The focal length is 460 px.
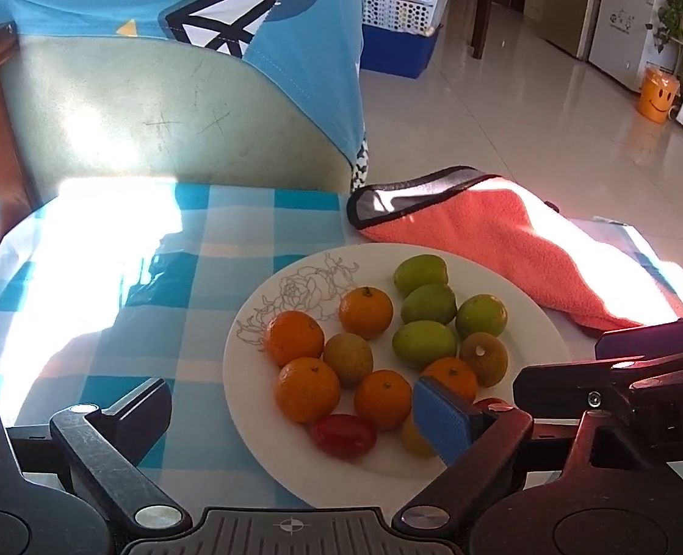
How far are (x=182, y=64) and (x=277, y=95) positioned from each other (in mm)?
81

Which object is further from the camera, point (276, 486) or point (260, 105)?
point (260, 105)

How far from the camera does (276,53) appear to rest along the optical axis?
315mm

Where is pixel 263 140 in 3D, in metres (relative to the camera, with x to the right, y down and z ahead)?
(-0.064, -0.115, 0.368)

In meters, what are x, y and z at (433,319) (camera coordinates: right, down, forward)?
(0.054, 0.025, 0.263)

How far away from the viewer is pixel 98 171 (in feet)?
1.206

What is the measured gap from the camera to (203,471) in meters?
0.202

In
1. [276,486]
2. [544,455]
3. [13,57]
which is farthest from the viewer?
[13,57]

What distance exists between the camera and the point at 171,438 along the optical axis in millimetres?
213

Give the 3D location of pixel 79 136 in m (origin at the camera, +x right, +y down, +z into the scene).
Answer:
(-0.230, -0.126, 0.342)

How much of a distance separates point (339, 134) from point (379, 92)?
1284 millimetres

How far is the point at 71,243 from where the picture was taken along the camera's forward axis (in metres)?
0.323

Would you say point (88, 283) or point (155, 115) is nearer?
point (88, 283)

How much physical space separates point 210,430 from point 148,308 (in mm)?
103

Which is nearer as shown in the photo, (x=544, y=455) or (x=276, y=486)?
(x=544, y=455)

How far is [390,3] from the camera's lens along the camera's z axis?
4.760 ft

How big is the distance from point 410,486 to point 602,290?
20.7cm

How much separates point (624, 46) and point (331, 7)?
8.848ft

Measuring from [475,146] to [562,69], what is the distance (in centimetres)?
155.1

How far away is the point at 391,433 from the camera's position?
0.221 metres

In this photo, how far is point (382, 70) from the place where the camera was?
1674mm

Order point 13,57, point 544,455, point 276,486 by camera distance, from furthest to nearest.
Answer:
point 13,57, point 276,486, point 544,455

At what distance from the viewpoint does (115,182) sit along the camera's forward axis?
37.4 centimetres
